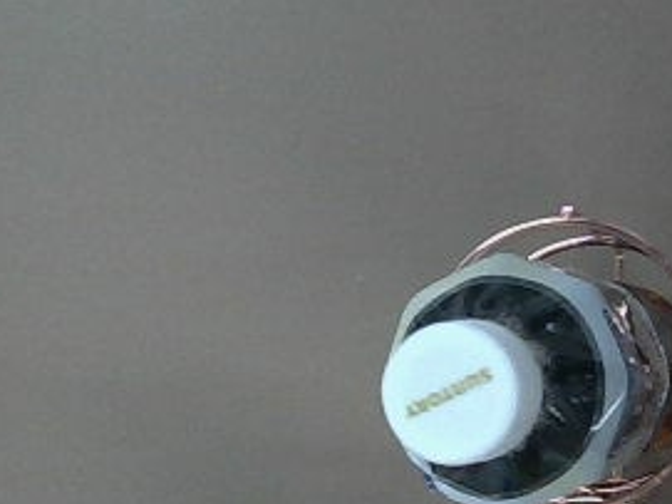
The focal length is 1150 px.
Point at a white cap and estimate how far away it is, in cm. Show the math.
Position in the image: (462, 383)
Edge pixels: (383, 393), (541, 393)
Size in pixels = 541 - 383 = 158 px
True size ≈ 3.6 cm
Depth = focal length * true size / size in pixels = 1150 * 3.6 / 158 = 26.2 cm
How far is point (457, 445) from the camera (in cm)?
26.3
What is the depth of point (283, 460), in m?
0.46
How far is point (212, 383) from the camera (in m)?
0.46
